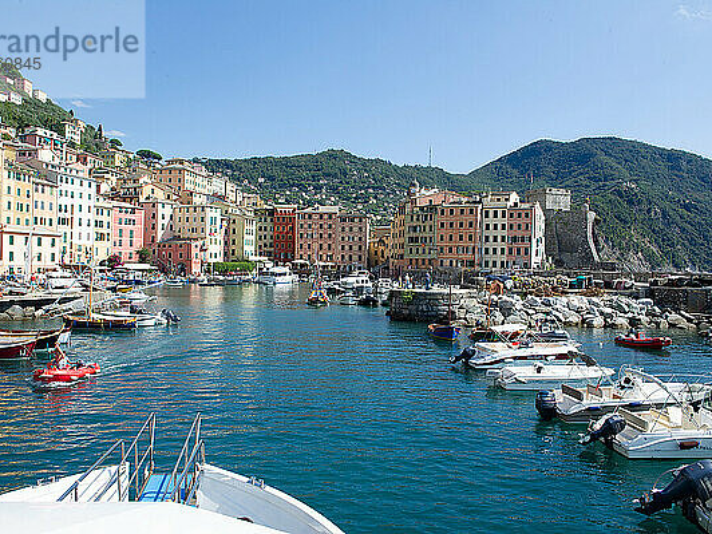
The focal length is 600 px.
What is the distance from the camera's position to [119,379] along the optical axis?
86.6ft

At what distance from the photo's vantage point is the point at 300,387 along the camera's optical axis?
25836mm

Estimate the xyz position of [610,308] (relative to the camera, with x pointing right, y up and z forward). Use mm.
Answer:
(22504, -3672, 53504)

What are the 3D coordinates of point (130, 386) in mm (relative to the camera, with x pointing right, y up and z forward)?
(-9517, -5031, 25208)

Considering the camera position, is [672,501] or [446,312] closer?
[672,501]

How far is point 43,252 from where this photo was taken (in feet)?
243

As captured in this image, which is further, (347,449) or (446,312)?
(446,312)

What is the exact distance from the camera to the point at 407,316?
51.4m

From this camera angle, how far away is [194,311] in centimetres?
5540

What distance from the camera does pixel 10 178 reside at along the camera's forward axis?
235ft

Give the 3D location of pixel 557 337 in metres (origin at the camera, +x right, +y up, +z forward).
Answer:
(11.65, -4.11, 34.99)

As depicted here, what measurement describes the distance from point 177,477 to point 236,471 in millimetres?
5361

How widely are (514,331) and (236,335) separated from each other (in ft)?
60.4

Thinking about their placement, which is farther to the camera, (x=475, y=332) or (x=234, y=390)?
(x=475, y=332)

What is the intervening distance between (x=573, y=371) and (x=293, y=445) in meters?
15.0

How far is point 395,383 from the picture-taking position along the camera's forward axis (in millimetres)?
26785

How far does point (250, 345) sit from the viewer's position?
3673 cm

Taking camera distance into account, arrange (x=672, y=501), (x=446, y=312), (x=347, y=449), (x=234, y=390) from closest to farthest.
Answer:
(x=672, y=501) → (x=347, y=449) → (x=234, y=390) → (x=446, y=312)

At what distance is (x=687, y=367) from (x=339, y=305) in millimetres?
39051

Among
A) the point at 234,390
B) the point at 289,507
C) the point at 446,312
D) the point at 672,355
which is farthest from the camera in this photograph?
the point at 446,312

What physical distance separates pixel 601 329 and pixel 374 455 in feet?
115

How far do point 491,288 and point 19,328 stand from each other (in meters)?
44.3

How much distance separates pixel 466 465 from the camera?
1682cm
